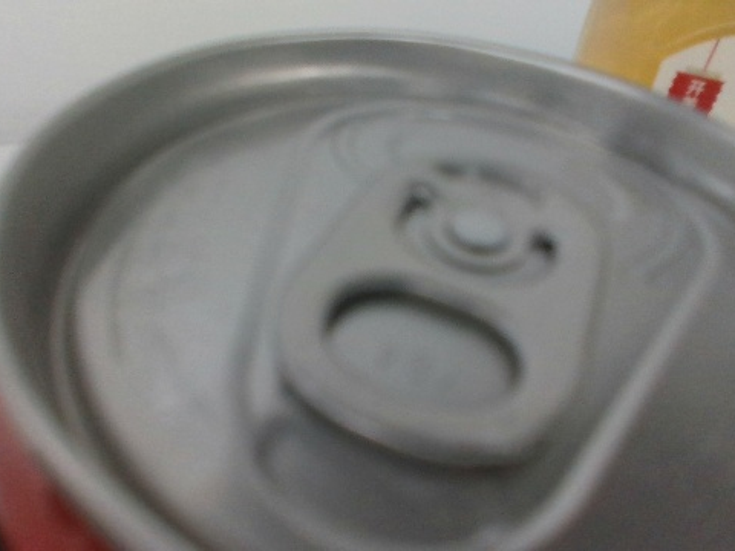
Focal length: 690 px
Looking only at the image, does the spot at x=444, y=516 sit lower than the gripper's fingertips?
Yes.
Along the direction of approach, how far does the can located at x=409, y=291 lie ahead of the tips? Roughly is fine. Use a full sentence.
Projected onto the approach axis, the distance from the fingertips to the can located at x=409, y=291 comes to 9 centimetres.
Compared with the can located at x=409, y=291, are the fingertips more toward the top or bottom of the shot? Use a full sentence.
The fingertips are nearer the bottom of the shot than the can located at x=409, y=291.
